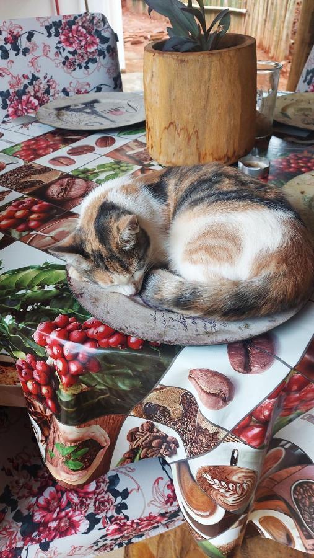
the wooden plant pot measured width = 21.7 cm.
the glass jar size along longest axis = 15.9 cm.
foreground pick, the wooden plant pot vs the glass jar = The wooden plant pot.
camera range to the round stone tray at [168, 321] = 75.6 cm.
